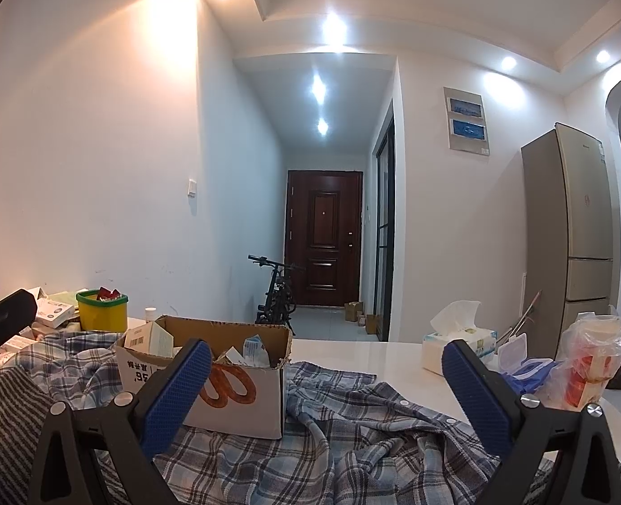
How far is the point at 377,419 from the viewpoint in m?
0.281

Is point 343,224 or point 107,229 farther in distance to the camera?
point 343,224

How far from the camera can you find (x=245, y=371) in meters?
0.245

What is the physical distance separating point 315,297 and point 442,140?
10.620 feet

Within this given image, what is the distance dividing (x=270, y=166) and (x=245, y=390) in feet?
10.720

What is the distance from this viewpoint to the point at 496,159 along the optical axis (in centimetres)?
152.6

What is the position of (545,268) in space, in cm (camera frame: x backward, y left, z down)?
(-127.8, -148.7, 8.6)

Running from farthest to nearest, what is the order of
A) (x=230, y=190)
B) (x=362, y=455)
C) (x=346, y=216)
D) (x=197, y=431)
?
(x=346, y=216) > (x=230, y=190) > (x=197, y=431) > (x=362, y=455)

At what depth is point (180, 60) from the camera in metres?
1.092

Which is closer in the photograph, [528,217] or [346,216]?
[528,217]

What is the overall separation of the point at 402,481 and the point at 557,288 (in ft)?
5.554

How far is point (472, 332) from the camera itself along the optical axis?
0.425 m

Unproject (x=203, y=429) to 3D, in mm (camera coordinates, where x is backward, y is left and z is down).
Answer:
(-249, 125, 199)

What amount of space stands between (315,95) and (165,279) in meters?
2.185

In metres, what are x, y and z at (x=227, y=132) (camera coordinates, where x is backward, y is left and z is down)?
(-1.891, 0.636, -0.906)

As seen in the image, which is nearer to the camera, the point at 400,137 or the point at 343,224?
the point at 400,137

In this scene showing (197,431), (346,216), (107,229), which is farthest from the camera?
(346,216)

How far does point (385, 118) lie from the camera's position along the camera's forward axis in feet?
7.709

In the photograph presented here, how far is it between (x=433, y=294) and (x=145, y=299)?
159.5cm

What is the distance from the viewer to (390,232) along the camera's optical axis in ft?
8.646

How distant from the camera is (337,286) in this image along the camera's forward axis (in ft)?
14.178

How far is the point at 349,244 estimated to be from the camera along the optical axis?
431.1cm

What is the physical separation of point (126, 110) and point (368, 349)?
1.209m
